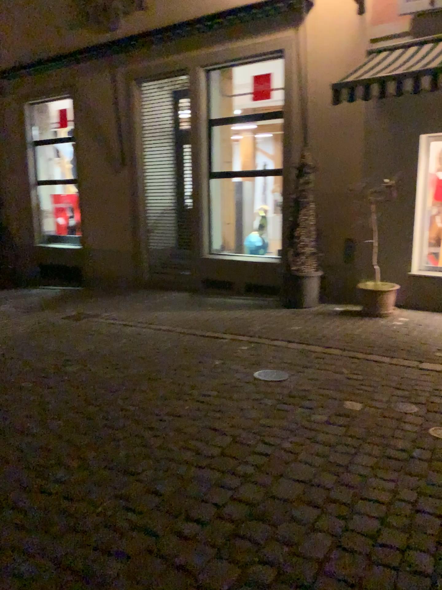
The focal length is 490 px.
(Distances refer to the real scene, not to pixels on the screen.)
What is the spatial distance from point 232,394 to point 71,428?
122cm

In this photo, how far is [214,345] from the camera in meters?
4.91

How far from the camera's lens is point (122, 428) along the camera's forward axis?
311 cm

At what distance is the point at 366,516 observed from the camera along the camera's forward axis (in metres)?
2.20

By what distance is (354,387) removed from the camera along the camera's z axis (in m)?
3.88

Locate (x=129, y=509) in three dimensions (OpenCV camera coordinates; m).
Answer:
(-0.42, 1.02, 2.24)

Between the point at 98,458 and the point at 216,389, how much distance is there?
4.23 feet

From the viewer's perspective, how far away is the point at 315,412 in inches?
133

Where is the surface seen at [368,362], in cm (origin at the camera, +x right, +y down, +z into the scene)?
(137, 68, 448)

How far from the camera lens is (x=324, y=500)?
2324 millimetres

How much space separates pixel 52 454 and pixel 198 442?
834mm

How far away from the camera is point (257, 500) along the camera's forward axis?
232 cm

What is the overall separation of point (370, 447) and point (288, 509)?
2.85 ft

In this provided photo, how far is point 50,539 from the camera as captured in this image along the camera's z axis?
2.04m

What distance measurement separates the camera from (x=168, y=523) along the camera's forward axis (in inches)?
84.4

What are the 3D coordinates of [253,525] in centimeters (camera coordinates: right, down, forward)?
(15, 104, 213)
